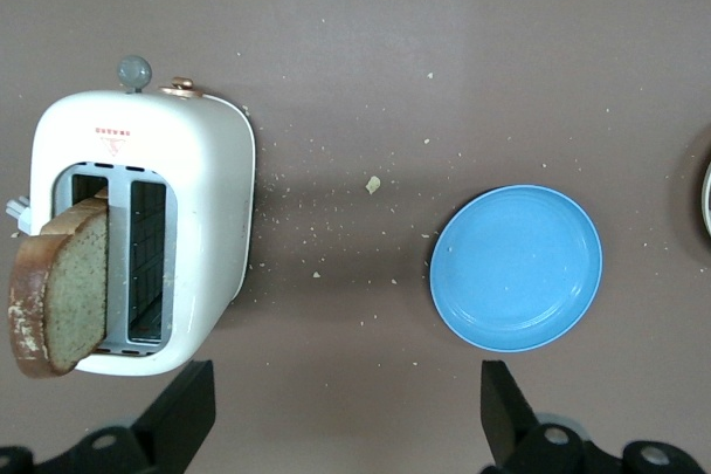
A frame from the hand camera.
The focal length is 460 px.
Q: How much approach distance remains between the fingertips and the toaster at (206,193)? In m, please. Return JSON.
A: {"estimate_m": 0.18}
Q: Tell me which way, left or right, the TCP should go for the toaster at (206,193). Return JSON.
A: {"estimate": "left"}
